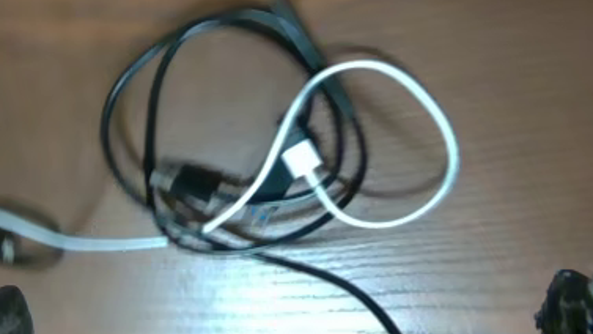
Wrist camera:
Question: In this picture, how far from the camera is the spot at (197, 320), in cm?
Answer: Maybe 28.3 centimetres.

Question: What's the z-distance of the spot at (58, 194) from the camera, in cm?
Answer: The spot at (58, 194) sits about 27.5 centimetres away.

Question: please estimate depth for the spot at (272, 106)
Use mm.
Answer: Somewhere near 257 millimetres.

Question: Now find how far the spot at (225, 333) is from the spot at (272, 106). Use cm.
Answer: Roughly 12.8 centimetres in a straight line.

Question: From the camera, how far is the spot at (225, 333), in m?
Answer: The camera is 0.284 metres from the spot at (225, 333).

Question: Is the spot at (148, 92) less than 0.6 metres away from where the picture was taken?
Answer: Yes.

